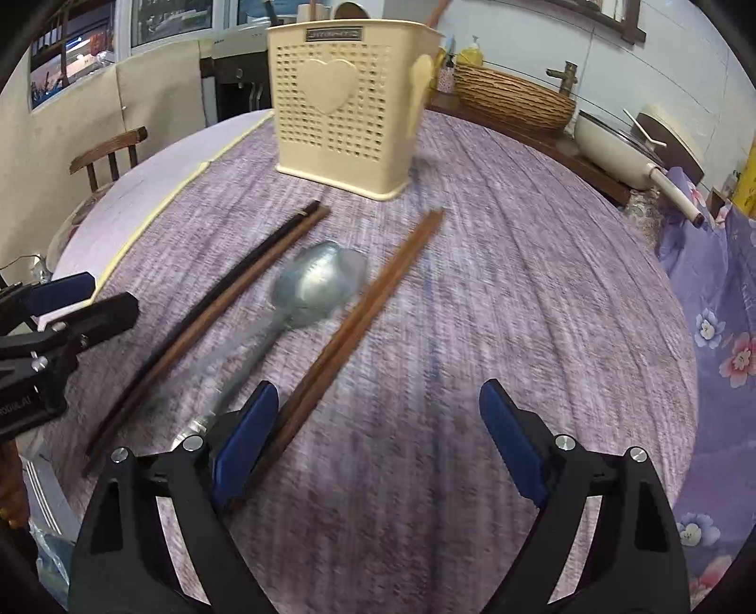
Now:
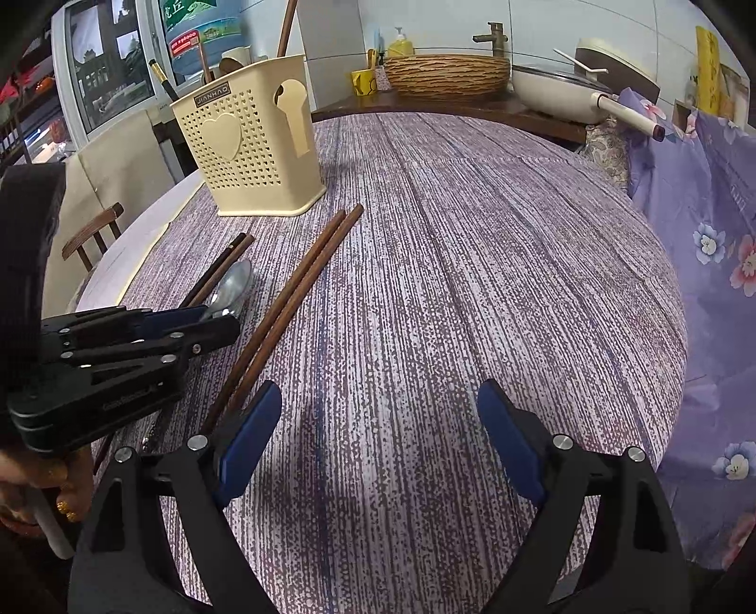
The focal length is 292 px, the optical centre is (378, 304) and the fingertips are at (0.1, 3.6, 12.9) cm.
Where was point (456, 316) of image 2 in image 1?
[556, 364]
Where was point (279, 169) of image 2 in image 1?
[384, 145]
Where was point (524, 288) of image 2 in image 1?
[603, 348]
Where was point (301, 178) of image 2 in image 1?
[400, 162]
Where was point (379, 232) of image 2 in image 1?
[478, 251]
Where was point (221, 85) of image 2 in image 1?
[351, 28]
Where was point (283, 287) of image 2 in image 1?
[375, 283]
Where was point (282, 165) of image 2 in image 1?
[389, 142]
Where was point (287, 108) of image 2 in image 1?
[418, 82]
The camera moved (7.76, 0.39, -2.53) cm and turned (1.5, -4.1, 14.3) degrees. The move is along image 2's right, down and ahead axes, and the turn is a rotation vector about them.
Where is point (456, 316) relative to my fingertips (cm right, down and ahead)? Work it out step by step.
Same point in image 1: (556, 364)
Lens distortion: too large to triangulate
Depth ≈ 16.4 cm
Right of the camera = (x − centre x) × depth / focal length = (456 − 378) × 16.4 / 292 = 4.4 cm
Down from the camera = (y − centre y) × depth / focal length = (316 − 304) × 16.4 / 292 = 0.7 cm
Offset = (right, down, depth) − fingertips = (4.4, 0.7, 16.4) − (0.1, 3.6, 12.9) = (4.3, -2.9, 3.5) cm
Is that point where the fingertips would close? no
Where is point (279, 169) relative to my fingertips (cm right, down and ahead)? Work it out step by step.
Same point in image 1: (384, 145)
Lens distortion: too large to triangulate
Depth ≈ 23.0 cm
Right of the camera ≈ -8.8 cm
Down from the camera ≈ -12.1 cm
Offset = (right, down, depth) − fingertips = (-8.8, -12.1, 23.0) − (0.1, 3.6, 12.9) = (-8.9, -15.7, 10.1) cm
Is that point where the fingertips would close? no
